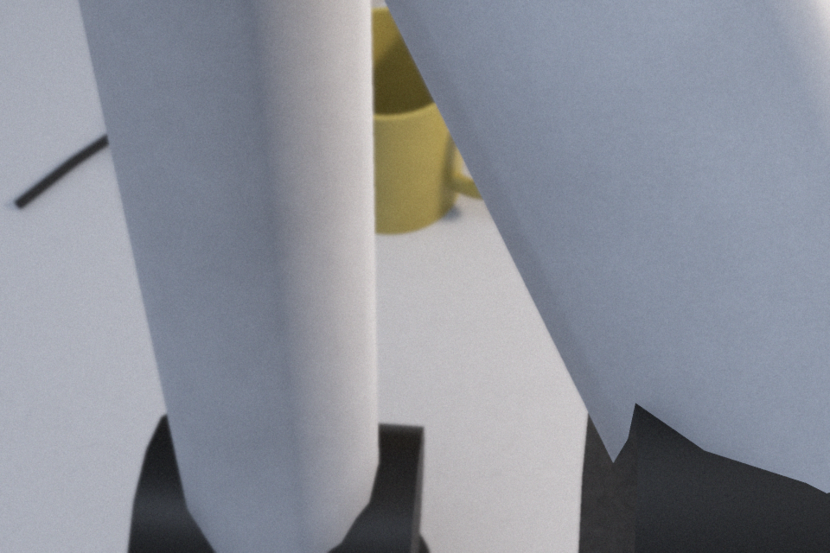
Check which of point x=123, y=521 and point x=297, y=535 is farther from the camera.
point x=123, y=521
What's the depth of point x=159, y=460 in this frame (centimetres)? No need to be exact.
39
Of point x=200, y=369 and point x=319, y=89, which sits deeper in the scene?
point x=200, y=369
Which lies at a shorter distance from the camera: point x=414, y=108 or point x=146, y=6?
point x=146, y=6
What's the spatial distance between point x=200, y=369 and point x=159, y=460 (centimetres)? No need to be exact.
9
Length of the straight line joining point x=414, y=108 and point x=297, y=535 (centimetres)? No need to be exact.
34
